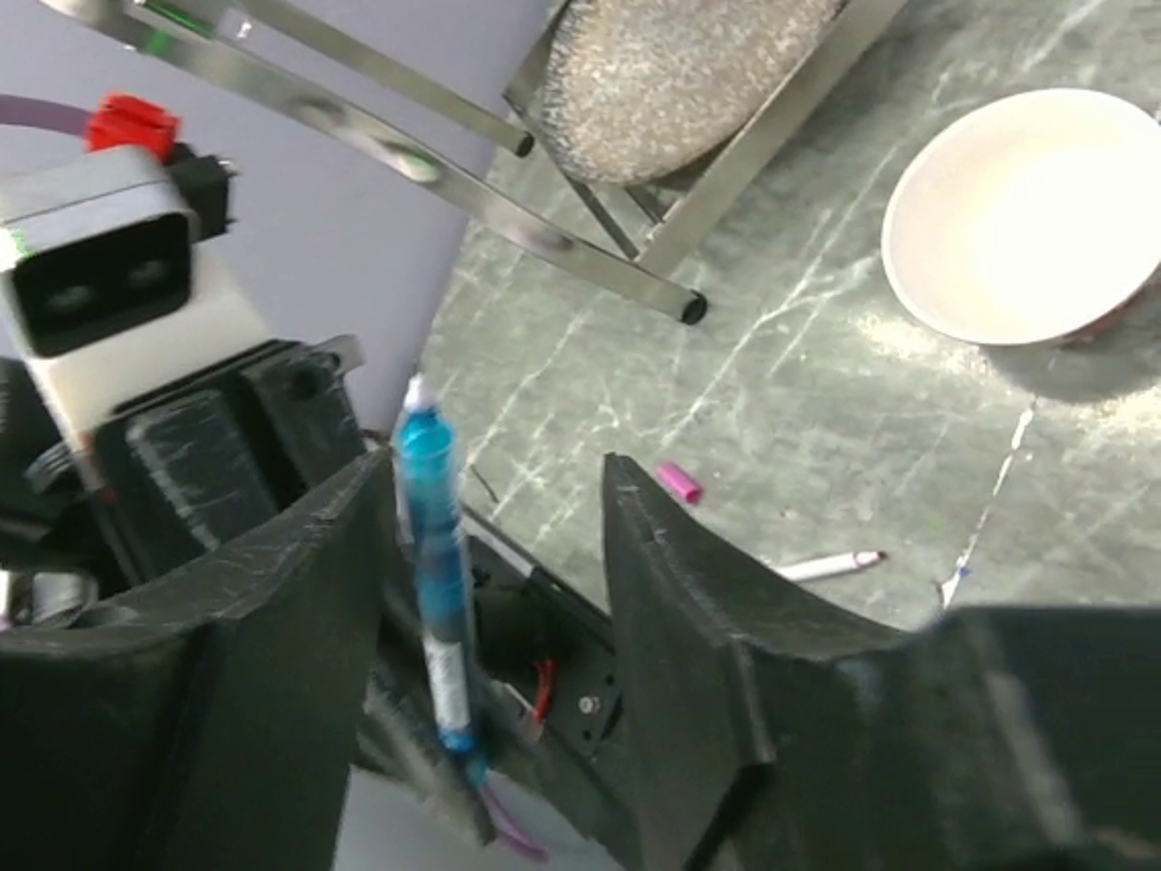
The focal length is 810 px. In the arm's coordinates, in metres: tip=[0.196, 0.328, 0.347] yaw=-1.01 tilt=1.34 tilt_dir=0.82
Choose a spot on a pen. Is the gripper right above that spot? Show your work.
Pen: at (432, 585)
Going straight down, the gripper lands at: (1062, 587)
Offset right in the picture ≈ -0.008 m
Offset up in the picture ≈ -0.020 m
Picture right, in the arm's axes = (cos(yaw), sin(yaw)) = (cos(-1.01), sin(-1.01)) = (0.532, -0.847)
Picture up, in the arm's axes = (-sin(yaw), cos(yaw)) = (0.847, 0.532)
Move = offset right · picture right + offset up · picture up = -0.008 · (0.532, -0.847) + (-0.020) · (0.847, 0.532) = (-0.021, -0.004) m
Goal = tip + move = (0.196, 0.328) + (-0.021, -0.004) = (0.175, 0.324) m
Length of the move = √((-0.021)² + (-0.004)²) = 0.021 m
Lined up (within 0.02 m)? 0.021 ≥ 0.02, so no
